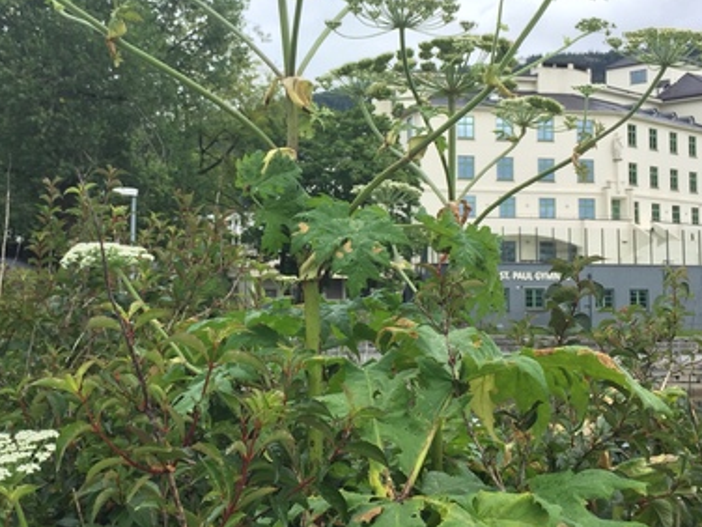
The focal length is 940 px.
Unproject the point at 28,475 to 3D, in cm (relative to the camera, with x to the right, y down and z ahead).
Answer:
(-81, 53, 234)

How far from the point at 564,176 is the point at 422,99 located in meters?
72.8

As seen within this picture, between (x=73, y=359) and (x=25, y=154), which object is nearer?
(x=73, y=359)

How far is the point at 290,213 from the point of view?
8.27 ft

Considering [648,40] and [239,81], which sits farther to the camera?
[239,81]

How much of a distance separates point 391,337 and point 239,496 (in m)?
0.77

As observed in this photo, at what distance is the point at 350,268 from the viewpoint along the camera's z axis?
2.32 m

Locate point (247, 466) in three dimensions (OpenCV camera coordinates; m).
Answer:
(-0.18, 0.35, 1.67)

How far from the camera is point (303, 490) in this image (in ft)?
5.83

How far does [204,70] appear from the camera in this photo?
37471 mm

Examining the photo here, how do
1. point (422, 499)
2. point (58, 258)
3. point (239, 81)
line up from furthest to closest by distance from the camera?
point (239, 81) → point (58, 258) → point (422, 499)

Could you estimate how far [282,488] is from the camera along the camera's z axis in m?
1.76

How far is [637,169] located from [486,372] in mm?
77205

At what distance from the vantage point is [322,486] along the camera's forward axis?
182cm

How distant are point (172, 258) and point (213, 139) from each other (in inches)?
1460

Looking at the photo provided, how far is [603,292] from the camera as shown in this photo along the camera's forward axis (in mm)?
3022

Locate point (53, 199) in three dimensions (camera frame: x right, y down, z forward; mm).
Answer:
(-1202, -258, 3705)

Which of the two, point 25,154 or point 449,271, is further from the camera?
point 25,154

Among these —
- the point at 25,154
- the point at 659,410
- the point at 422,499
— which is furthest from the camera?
the point at 25,154

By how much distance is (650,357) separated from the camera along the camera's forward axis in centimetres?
328

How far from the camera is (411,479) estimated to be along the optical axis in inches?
74.5

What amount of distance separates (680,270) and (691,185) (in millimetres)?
83266

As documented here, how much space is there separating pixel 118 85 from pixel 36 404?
35105 mm
